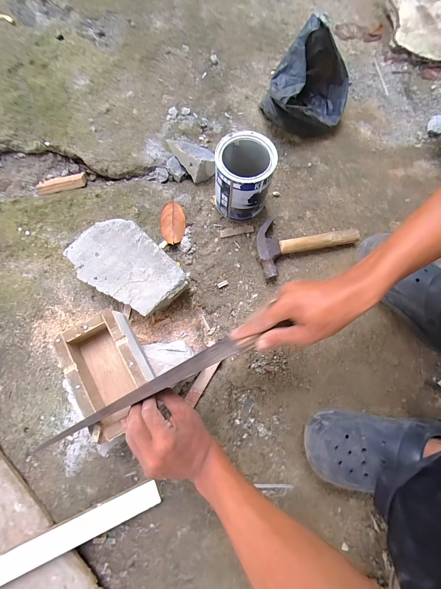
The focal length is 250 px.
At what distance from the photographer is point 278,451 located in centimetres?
45.8

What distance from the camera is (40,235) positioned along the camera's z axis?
1.747 feet

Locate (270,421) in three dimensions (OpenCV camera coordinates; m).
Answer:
(0.095, 0.241, 0.470)

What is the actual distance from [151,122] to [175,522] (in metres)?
0.835

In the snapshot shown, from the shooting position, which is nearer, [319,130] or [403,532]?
[403,532]

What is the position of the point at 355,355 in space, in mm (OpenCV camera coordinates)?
(270, 122, 495)

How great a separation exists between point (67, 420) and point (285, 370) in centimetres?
42.1

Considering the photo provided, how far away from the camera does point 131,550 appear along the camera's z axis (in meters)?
0.429

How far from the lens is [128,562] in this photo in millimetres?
427

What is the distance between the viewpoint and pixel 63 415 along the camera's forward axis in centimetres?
46.1

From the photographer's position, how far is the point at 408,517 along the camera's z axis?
0.299 metres

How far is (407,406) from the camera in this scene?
0.468 metres

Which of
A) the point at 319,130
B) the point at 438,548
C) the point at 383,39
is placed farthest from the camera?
the point at 383,39

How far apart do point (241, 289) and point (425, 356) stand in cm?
38.8

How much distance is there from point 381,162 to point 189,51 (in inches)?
22.35

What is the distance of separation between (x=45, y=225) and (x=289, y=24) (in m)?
0.836

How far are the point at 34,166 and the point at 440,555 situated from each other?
978mm

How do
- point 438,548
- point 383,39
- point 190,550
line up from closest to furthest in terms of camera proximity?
point 438,548 < point 190,550 < point 383,39

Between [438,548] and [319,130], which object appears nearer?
[438,548]

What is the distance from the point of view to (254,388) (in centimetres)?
48.3

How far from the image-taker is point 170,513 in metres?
0.428

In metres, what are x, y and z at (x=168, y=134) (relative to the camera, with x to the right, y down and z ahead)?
(-0.127, -0.392, 0.609)

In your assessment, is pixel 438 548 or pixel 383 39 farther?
pixel 383 39
